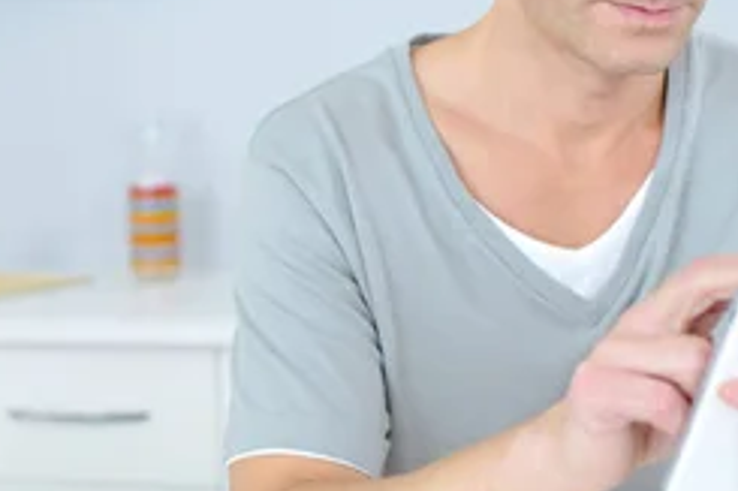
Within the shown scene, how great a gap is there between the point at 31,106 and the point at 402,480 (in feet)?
6.90

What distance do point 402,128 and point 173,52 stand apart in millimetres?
1651

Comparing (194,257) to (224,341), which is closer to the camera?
(224,341)

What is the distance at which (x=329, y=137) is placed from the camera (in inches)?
56.8

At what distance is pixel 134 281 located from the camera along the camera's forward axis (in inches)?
115

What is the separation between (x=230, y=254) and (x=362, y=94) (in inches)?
61.8

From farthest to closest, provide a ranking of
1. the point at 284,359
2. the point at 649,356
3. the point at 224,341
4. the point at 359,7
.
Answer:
1. the point at 359,7
2. the point at 224,341
3. the point at 284,359
4. the point at 649,356

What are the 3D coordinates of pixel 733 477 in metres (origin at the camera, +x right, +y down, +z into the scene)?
(0.19, 0.12, 0.93)

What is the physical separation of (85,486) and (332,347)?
1.29 metres

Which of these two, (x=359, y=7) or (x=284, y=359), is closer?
(x=284, y=359)

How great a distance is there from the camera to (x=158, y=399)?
250 centimetres

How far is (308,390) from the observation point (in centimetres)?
130

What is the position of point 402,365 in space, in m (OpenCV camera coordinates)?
(0.03, 0.10, 1.42)

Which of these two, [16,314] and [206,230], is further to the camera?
[206,230]

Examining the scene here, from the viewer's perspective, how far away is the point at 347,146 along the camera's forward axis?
4.74ft

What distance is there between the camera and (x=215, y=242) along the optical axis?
306 centimetres

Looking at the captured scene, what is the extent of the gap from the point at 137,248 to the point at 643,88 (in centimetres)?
157

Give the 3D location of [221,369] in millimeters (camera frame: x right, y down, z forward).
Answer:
(-209, 175, 2467)

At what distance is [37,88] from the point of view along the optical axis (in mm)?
3110

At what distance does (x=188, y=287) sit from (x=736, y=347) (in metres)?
2.04

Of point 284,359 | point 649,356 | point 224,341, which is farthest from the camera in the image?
point 224,341

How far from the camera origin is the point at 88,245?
3.12 m

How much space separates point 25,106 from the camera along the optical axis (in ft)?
10.2
